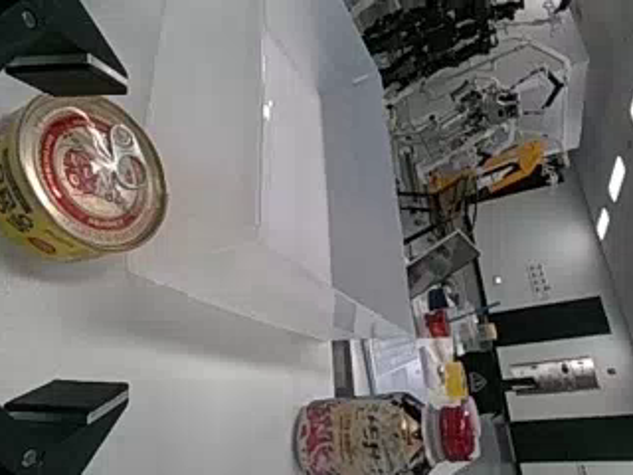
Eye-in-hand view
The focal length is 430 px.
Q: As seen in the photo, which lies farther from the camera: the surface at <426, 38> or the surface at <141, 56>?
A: The surface at <426, 38>
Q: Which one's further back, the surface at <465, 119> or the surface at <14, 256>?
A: The surface at <465, 119>
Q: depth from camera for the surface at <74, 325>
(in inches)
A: 8.0 in
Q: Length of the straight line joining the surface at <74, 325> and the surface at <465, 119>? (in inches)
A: 166.2 in
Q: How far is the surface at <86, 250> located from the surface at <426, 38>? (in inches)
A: 116.7 in
